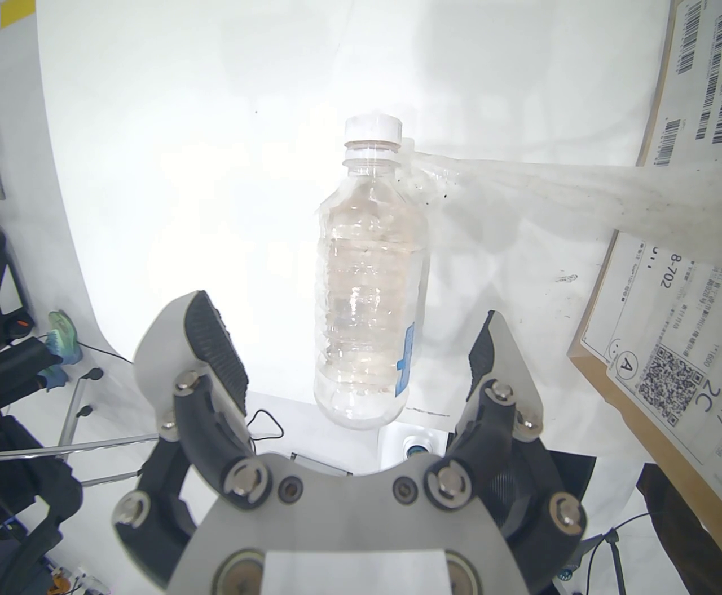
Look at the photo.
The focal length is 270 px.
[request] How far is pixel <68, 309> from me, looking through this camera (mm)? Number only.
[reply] 1193
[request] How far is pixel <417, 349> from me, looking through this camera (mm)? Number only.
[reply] 213
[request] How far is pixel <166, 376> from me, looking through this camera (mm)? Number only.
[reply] 84
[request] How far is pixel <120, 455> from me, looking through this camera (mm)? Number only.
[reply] 1545
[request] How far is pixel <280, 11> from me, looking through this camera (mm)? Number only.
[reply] 151
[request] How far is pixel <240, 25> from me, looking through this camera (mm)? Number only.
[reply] 158
